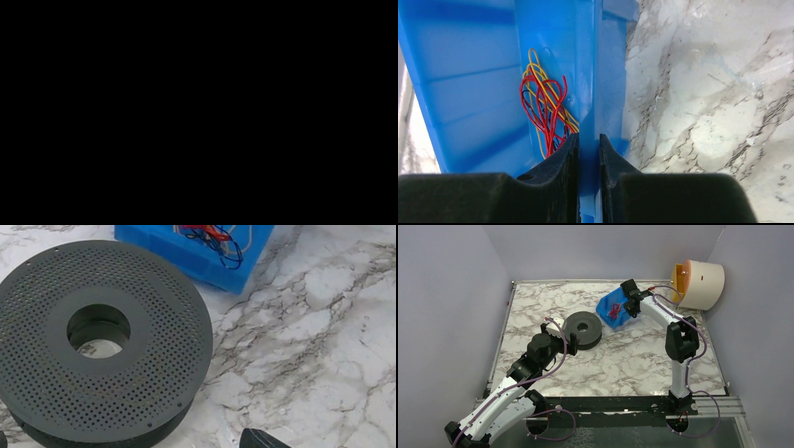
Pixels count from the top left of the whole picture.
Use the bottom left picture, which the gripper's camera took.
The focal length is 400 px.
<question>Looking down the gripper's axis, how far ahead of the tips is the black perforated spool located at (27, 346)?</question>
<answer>Approx. 16.0 centimeters.</answer>
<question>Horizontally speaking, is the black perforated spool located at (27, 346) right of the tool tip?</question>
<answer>Nope</answer>
